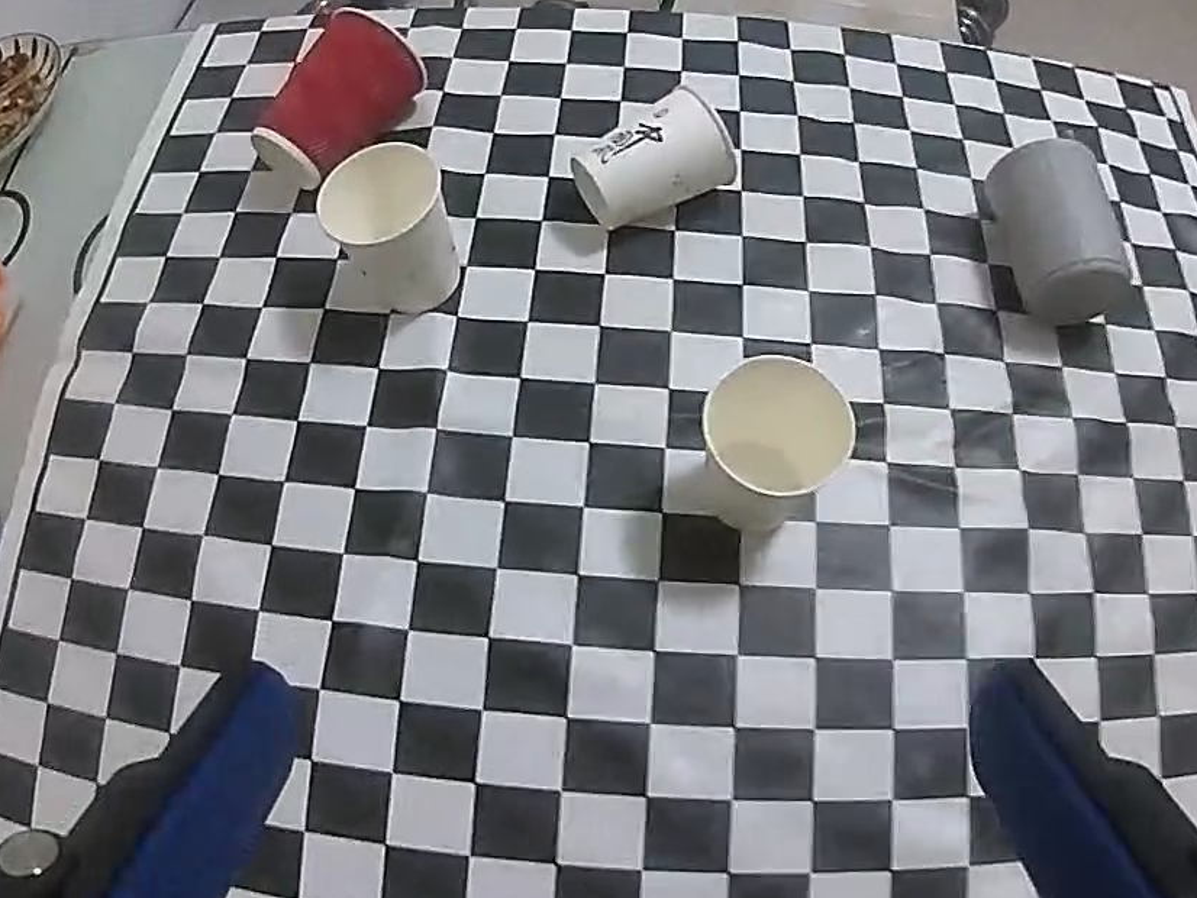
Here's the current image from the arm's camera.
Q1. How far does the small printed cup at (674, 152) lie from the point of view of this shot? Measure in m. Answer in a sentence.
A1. The range from the camera to the small printed cup at (674, 152) is 0.591 m.

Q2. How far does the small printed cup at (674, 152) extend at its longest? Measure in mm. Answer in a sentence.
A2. In real life, the small printed cup at (674, 152) is about 110 mm long.

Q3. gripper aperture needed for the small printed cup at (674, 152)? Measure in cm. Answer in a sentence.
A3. Side to side, the width of the small printed cup at (674, 152) is about 6.8 cm.

